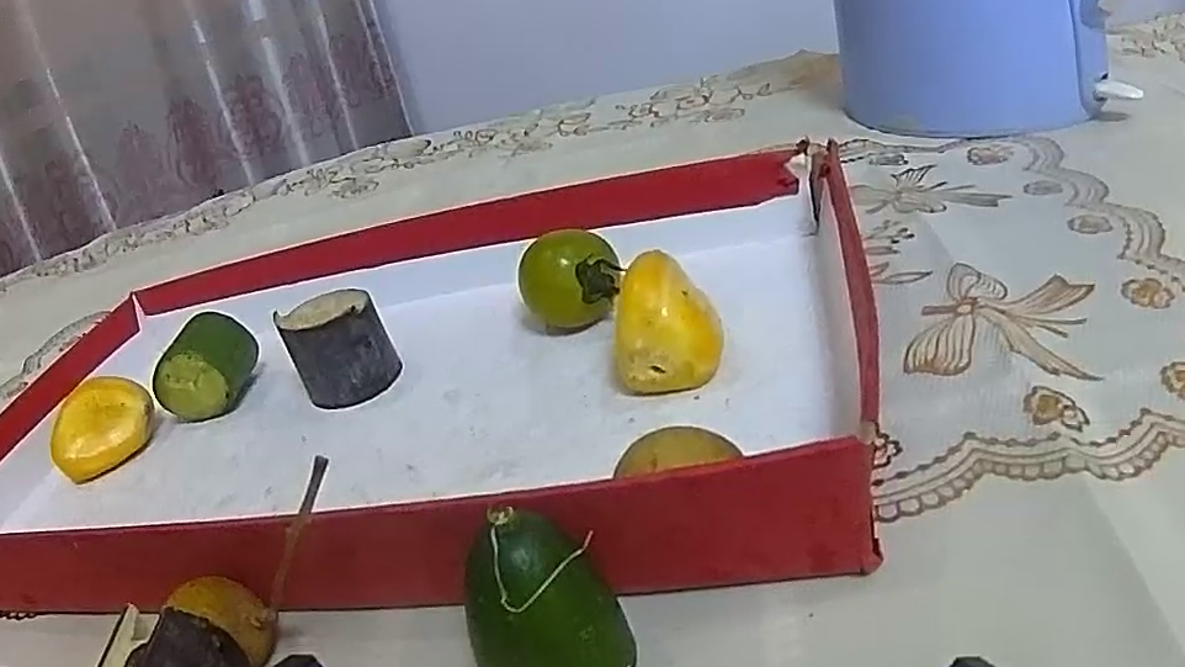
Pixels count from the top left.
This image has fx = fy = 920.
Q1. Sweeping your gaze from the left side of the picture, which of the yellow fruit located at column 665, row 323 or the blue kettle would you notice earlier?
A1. the yellow fruit

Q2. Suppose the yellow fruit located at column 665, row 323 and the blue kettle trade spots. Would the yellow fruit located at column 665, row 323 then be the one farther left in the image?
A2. no

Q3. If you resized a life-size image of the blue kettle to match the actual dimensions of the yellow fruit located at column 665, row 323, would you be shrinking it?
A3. yes

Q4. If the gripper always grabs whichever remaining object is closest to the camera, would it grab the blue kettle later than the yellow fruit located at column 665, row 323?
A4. yes

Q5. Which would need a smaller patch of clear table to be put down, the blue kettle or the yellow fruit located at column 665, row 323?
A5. the yellow fruit

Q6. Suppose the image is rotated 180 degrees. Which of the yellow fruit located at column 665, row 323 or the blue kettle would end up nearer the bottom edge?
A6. the blue kettle

